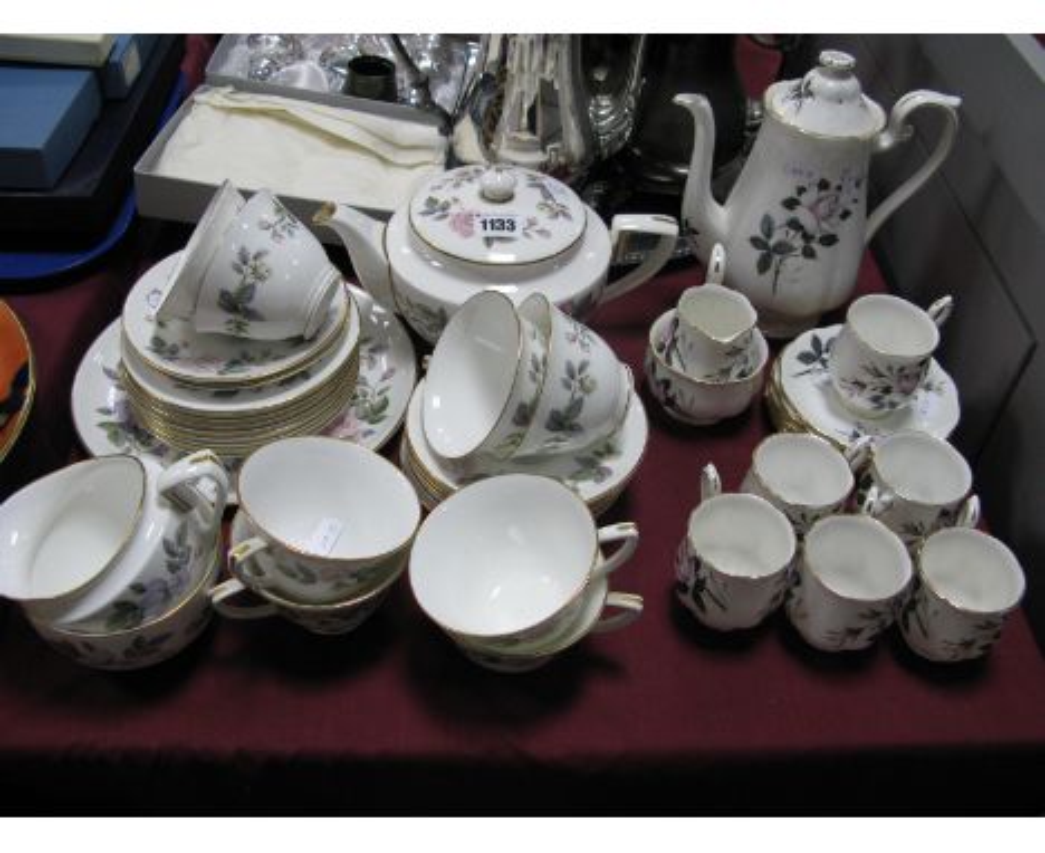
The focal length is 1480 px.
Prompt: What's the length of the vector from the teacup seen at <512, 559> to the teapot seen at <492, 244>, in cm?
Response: Roughly 20.1 centimeters

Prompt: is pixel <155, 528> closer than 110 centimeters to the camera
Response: Yes

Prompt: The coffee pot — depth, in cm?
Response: Roughly 97.9 centimeters

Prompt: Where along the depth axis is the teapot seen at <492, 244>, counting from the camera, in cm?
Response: Roughly 93.5 centimeters

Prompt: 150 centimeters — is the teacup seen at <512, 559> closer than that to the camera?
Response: Yes

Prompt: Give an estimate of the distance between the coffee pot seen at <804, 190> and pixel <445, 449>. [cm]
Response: Roughly 30.2 centimeters

